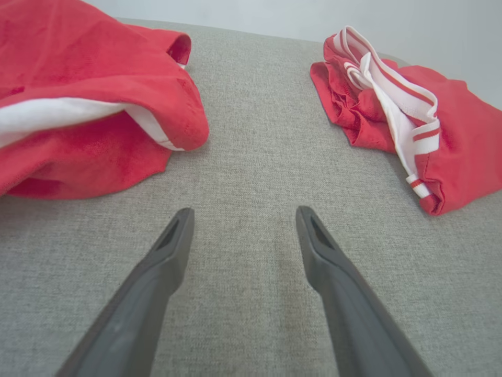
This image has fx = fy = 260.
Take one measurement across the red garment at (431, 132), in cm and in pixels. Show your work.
True size: about 19.7 cm
Endpoints: (327, 38), (496, 190)
Size in the image = sqrt((496 - 327)^2 + (190 - 38)^2) = 227 px
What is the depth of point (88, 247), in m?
0.12
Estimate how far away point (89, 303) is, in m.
0.11
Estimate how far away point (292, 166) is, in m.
0.17
